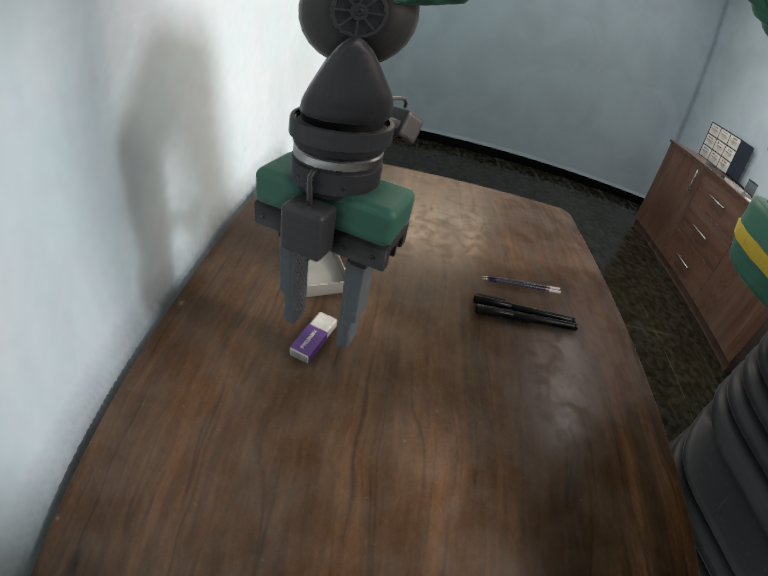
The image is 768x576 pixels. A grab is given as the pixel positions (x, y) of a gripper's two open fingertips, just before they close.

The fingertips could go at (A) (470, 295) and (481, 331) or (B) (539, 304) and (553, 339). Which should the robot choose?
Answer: B

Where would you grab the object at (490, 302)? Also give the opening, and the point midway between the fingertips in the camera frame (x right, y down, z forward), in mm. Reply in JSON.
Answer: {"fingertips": [[523, 303], [525, 330]], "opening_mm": 53, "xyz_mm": [182, 37, 490]}

